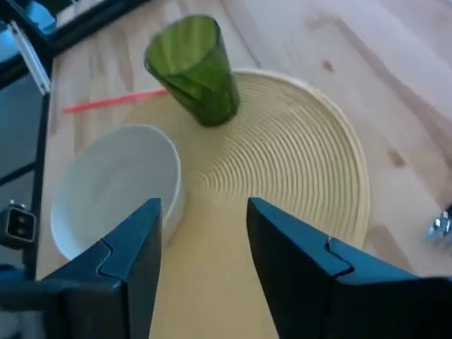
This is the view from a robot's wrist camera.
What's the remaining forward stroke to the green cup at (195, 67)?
About 0.234 meters

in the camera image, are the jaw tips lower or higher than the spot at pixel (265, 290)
Higher

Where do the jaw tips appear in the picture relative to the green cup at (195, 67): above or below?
Below

